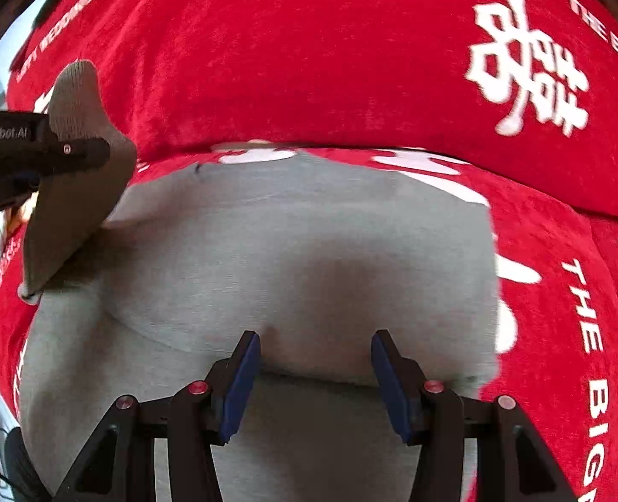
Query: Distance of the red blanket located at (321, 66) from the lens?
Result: Estimated at 0.223 m.
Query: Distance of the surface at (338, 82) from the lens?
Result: Estimated at 0.232 m.
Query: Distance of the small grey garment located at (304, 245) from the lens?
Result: Estimated at 0.187 m.
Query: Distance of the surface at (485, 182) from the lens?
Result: Estimated at 0.247 m.
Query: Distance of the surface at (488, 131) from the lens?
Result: Estimated at 0.224 m.
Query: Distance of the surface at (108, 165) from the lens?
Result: Estimated at 0.128 m.
